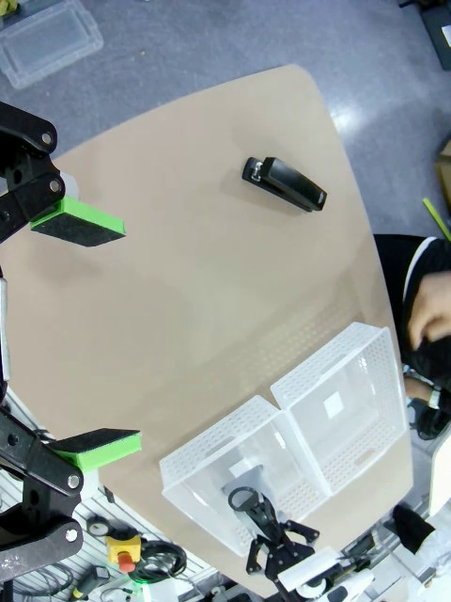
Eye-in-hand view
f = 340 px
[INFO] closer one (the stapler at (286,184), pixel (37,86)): the stapler at (286,184)
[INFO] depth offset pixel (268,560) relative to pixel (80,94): -25.9 inches
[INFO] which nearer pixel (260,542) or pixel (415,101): pixel (260,542)
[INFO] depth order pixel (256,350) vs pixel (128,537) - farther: pixel (128,537)
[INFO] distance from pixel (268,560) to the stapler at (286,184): 20.9 inches
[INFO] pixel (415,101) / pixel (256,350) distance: 85.0 inches
